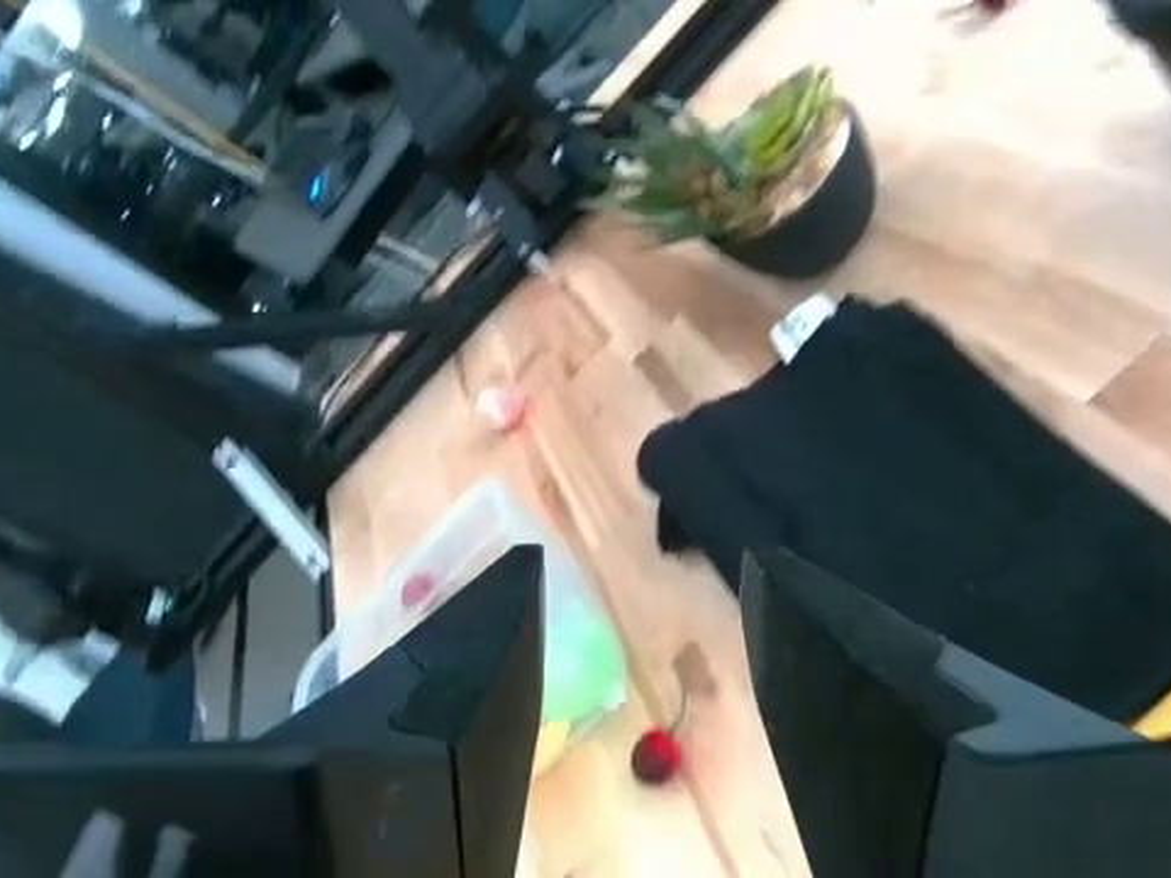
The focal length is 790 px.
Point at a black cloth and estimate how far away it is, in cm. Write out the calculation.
Location: (874, 464)
Edges: (741, 390), (1142, 708)
Size in the image = √((1142 − 741)² + (708 − 390)²) = 512 px
True size ≈ 22.3 cm
Distance from the camera = focal length × true size ÷ size in the image = 790 × 22.3 ÷ 512 = 34.4 cm
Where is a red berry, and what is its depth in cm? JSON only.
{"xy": [657, 752], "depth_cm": 34.4}
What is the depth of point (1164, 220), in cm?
32.3
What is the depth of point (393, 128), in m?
1.085
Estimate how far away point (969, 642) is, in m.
0.280
